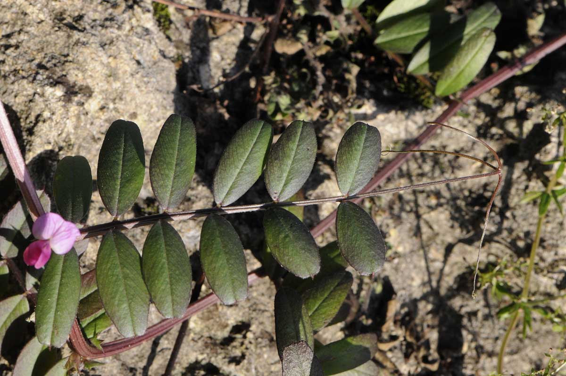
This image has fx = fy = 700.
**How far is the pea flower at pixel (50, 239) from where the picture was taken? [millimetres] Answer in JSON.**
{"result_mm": 133}

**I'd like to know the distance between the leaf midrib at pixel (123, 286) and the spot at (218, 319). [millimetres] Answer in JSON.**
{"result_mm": 47}

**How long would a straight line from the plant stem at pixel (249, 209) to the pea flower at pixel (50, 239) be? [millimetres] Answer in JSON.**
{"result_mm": 40}

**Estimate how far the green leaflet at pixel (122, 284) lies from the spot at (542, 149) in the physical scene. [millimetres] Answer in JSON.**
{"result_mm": 132}

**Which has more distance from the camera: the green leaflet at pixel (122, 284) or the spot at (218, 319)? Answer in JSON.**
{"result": "spot at (218, 319)"}

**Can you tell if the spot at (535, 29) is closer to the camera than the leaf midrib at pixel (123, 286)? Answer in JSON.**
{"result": false}

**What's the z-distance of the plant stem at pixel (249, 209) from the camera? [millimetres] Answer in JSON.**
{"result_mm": 147}

